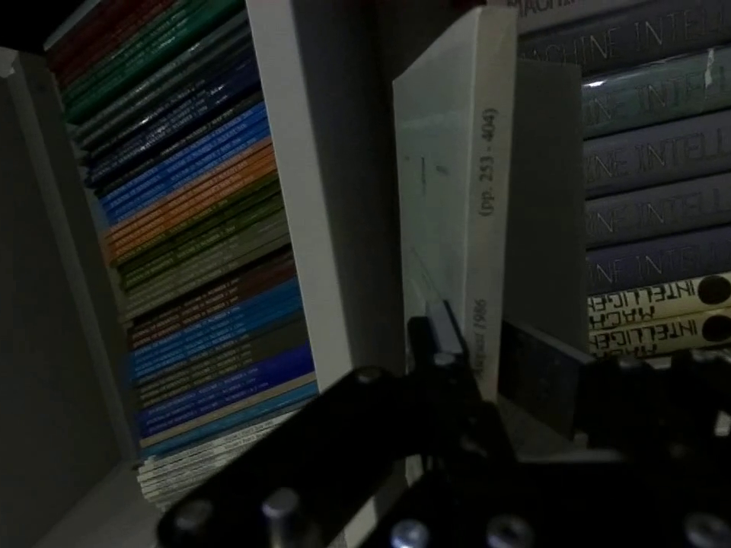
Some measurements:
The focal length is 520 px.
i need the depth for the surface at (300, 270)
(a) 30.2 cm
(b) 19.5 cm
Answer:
a
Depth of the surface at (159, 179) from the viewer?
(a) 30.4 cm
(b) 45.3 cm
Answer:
b
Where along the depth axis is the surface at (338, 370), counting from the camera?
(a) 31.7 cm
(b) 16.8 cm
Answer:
a
